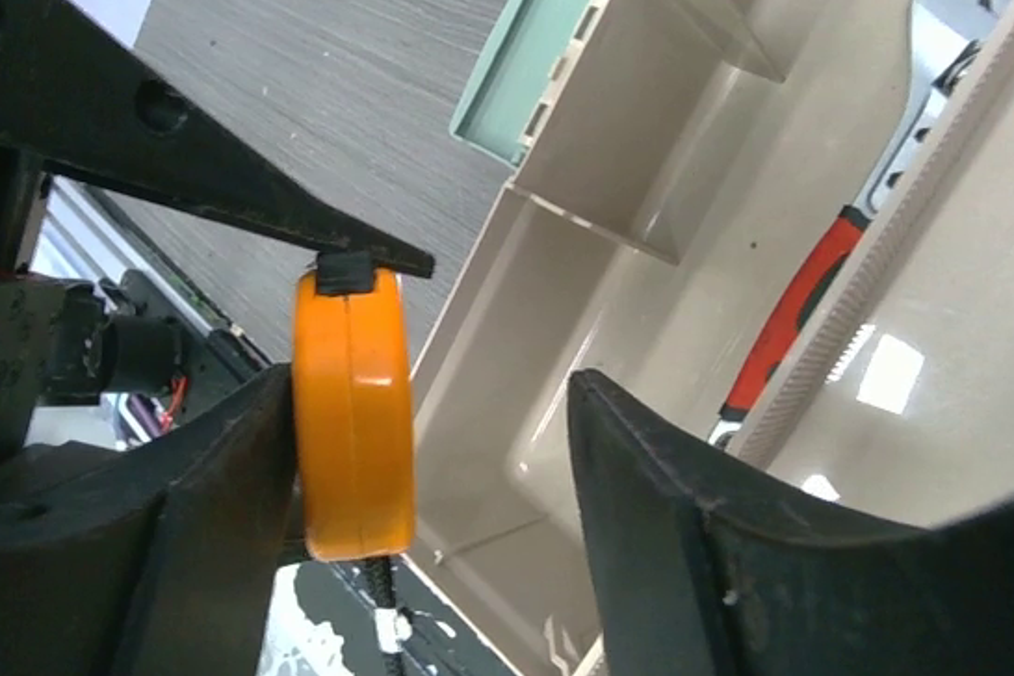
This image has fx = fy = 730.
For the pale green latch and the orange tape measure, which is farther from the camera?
The pale green latch

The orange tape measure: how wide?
Approx. 2.0 centimetres

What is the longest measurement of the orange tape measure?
Approx. 5.0 centimetres

